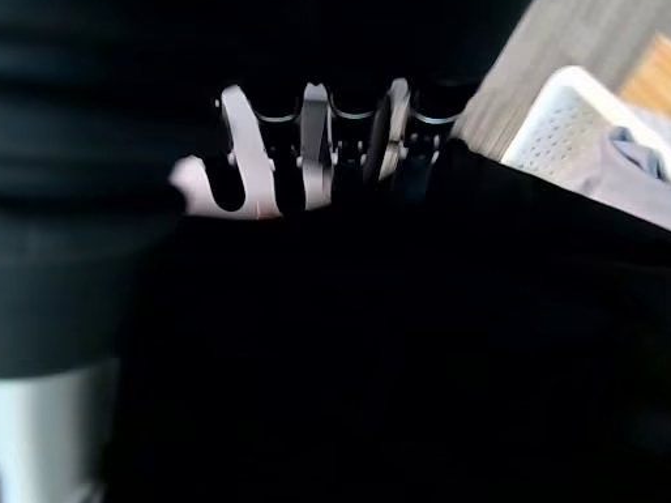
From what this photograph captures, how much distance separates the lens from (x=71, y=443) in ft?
0.239

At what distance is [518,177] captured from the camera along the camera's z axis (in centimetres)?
20.3

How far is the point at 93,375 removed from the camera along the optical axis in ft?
0.235

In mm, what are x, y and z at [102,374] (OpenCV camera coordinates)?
(-45, 24, 75)

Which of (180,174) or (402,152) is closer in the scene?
(402,152)

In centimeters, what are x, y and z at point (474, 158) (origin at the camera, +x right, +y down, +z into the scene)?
(6.5, -4.3, 20.3)

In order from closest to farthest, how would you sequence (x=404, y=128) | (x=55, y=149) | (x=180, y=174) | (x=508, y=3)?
(x=55, y=149), (x=508, y=3), (x=404, y=128), (x=180, y=174)

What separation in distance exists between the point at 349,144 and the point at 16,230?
0.340 feet

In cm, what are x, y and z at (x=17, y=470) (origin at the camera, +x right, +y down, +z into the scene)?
(-5.8, 4.0, 6.9)

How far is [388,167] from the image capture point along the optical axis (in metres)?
0.169

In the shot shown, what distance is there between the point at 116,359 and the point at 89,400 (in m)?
0.015

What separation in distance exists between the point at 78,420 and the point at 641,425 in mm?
176

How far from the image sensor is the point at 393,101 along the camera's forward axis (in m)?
0.153

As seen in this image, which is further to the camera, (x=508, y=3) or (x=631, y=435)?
(x=631, y=435)

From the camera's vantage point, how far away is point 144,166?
6.1cm

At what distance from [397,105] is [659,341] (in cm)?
14.3

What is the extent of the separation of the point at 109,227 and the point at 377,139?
0.114 m

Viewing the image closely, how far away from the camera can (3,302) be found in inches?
2.24

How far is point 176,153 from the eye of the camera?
0.206ft

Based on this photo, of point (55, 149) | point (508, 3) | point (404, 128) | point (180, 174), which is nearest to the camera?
point (55, 149)

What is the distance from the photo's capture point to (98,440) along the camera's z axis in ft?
0.273

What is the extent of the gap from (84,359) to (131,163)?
36 millimetres
